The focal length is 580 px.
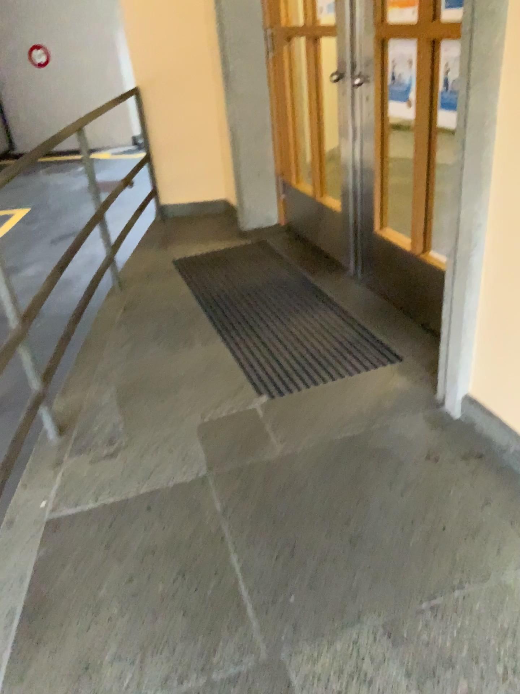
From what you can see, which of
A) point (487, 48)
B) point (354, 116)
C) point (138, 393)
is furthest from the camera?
point (354, 116)

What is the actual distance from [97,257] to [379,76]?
5.32 feet

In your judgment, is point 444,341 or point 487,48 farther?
point 444,341

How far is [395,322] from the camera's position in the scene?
2.71m

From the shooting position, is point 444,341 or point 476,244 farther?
point 444,341

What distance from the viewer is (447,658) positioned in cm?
132

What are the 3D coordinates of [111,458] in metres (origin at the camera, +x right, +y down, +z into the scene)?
(-0.53, 0.42, 2.06)

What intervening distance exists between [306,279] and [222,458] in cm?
152

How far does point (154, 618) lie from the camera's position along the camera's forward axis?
149 cm

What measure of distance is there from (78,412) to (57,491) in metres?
0.44

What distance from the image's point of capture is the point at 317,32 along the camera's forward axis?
299 cm

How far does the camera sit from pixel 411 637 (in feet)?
4.51

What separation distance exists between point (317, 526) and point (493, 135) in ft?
3.95

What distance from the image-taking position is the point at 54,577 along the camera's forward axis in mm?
1631

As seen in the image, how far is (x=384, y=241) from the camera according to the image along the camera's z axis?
2828 mm

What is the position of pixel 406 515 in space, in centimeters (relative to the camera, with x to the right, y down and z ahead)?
(43, 52, 170)

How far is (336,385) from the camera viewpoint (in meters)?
2.31

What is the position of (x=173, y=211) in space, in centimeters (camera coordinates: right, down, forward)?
(-66, -99, 450)

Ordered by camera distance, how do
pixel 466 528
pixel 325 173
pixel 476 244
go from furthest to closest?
pixel 325 173 > pixel 476 244 > pixel 466 528

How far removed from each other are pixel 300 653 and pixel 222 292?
211 centimetres

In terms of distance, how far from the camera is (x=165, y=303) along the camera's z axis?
3145 mm

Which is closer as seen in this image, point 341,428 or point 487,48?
point 487,48

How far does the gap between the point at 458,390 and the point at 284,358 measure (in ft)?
2.56
